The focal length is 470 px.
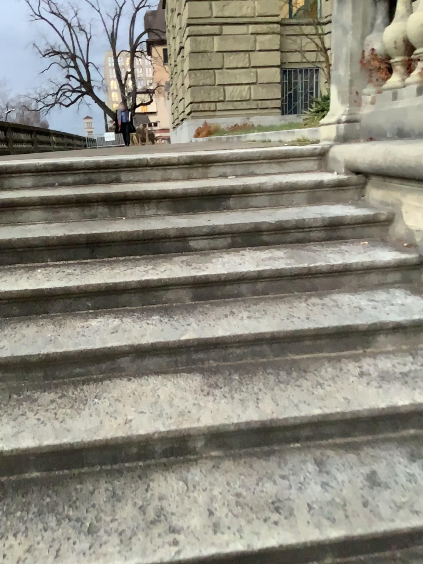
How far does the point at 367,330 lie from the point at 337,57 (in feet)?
6.76

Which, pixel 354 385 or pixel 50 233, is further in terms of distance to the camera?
pixel 50 233

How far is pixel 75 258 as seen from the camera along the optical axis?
2131mm

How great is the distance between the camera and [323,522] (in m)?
1.22

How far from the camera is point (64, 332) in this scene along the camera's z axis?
1753mm

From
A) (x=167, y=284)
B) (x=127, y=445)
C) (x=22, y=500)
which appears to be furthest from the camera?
(x=167, y=284)

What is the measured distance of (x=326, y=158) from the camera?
9.14 feet

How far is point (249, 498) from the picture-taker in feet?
4.29

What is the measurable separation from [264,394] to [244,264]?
671 mm

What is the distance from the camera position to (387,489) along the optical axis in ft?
4.30

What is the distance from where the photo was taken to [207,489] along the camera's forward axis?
1343 mm

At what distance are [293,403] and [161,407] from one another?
422 millimetres

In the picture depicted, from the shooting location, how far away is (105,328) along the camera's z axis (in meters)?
1.77

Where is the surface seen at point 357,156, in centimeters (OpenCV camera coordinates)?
(71, -58, 226)

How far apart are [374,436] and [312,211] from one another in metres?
1.12

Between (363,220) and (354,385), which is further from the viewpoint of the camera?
(363,220)

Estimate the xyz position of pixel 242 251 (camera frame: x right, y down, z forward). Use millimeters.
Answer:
(148, -114, 2162)

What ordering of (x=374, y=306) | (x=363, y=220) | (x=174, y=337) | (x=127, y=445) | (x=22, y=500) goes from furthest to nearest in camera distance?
(x=363, y=220), (x=374, y=306), (x=174, y=337), (x=127, y=445), (x=22, y=500)

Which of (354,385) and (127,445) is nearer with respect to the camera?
(127,445)

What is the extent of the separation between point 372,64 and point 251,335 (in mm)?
1932

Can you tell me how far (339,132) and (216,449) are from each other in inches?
90.4

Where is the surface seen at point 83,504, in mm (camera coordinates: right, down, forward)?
(-357, 643, 1310)

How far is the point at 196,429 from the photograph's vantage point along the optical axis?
1457 mm
